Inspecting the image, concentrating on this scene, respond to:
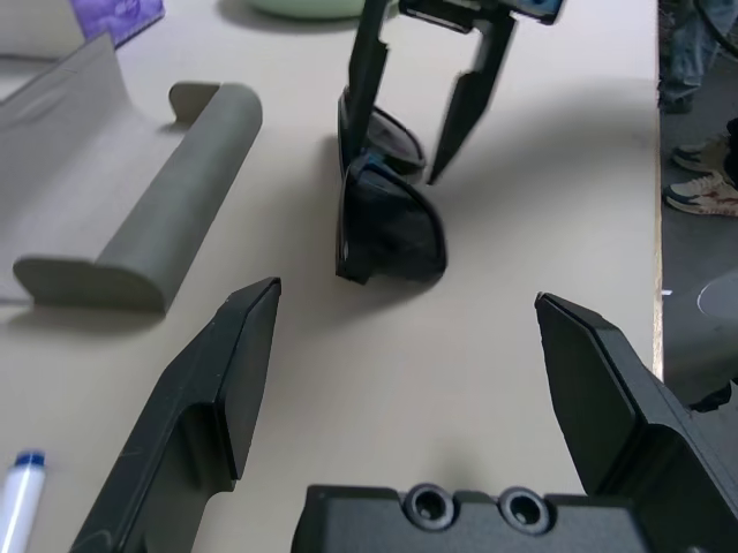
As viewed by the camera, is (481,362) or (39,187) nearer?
(481,362)

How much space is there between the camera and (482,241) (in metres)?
0.22

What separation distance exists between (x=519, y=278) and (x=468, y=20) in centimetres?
11.6

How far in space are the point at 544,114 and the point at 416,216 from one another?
155 mm

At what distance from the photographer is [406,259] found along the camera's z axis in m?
0.19

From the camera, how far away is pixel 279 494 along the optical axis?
0.455 ft

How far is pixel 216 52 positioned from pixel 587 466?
0.40 metres

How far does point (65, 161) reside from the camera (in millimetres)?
232

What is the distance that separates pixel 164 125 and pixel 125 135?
26mm

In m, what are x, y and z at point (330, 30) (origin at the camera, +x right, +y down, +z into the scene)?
(-0.035, -0.223, 0.407)

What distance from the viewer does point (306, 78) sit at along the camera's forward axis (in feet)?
1.11

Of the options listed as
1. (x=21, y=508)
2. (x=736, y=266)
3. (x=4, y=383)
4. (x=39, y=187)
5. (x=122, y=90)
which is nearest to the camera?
(x=21, y=508)

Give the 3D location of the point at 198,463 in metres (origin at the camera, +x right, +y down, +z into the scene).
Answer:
(-0.031, 0.033, 0.082)

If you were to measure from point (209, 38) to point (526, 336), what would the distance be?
0.37 metres

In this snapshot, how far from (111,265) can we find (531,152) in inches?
9.03

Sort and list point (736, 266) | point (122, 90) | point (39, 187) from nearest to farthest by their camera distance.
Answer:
point (39, 187) < point (122, 90) < point (736, 266)

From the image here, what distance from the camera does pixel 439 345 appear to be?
177mm

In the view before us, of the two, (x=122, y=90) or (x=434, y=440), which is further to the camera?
(x=122, y=90)

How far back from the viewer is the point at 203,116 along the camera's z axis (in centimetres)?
24.2

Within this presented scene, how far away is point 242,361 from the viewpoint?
92 mm

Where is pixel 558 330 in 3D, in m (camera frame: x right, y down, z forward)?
(0.047, 0.013, 0.112)

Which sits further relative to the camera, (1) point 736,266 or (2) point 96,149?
(1) point 736,266

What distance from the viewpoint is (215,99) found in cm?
25.5
